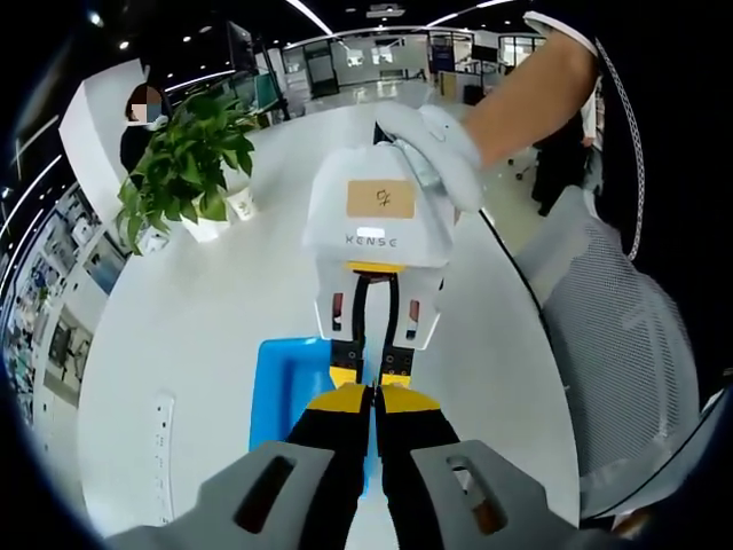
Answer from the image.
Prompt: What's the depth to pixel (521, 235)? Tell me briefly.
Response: Approximately 138.0cm.

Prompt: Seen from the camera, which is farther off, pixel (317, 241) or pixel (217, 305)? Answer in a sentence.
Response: I think pixel (217, 305).

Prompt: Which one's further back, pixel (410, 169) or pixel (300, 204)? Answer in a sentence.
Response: Pixel (300, 204) is further.

